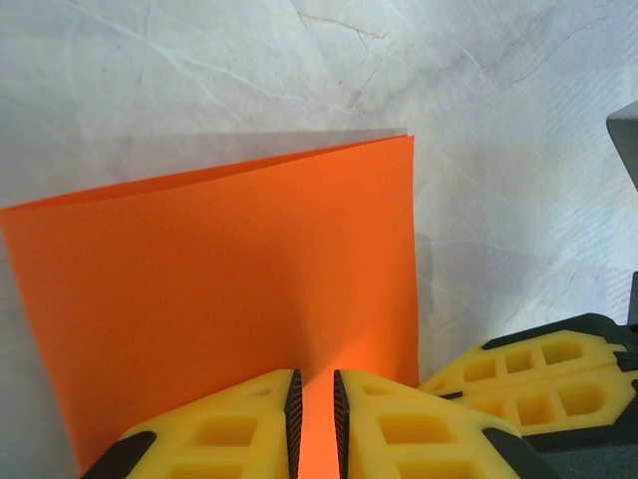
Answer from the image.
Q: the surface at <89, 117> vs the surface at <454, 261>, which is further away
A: the surface at <454, 261>
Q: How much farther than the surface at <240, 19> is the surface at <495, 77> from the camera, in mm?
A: about 63 mm
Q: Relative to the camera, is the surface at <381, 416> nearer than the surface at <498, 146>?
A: yes
